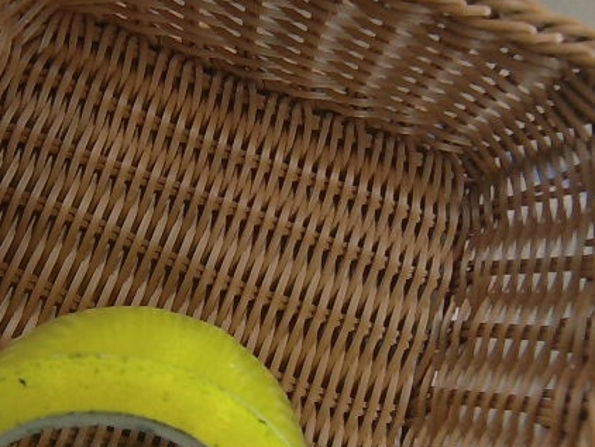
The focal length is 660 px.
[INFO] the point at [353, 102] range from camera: 250 millimeters
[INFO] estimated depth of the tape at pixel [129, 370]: 146 millimeters
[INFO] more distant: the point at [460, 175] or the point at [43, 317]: the point at [460, 175]
